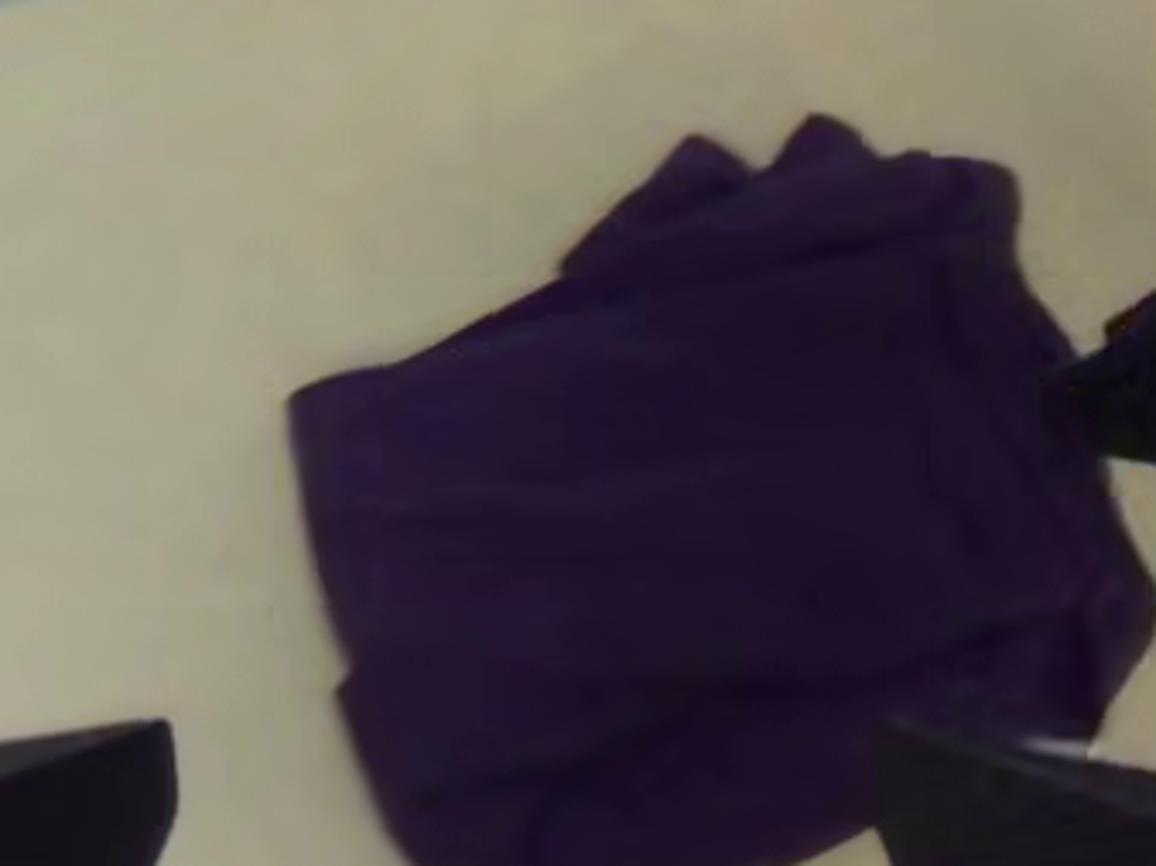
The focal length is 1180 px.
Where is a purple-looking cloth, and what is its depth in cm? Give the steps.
Pixel: (723, 535)
Endpoints: (601, 225), (818, 849)
Apparent size = sqrt((818 - 601)**2 + (849 - 225)**2) = 661 px
True size ~ 22.8 cm
Distance = focal length * true size / apparent size = 1180 * 22.8 / 661 = 40.7 cm
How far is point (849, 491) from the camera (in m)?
0.388
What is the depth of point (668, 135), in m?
0.462
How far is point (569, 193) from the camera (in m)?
0.443
